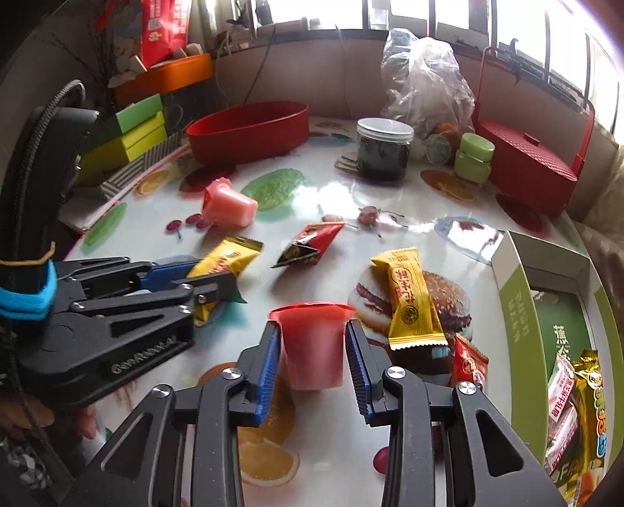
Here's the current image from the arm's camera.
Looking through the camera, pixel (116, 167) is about 0.341 meters away.
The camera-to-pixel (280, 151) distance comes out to 0.324 meters.
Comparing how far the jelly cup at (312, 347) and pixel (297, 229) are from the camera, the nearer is the jelly cup at (312, 347).
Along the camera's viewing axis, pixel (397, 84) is 0.290 meters out.
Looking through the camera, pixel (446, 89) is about 0.237 meters away.
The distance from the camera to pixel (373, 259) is 0.175 meters.
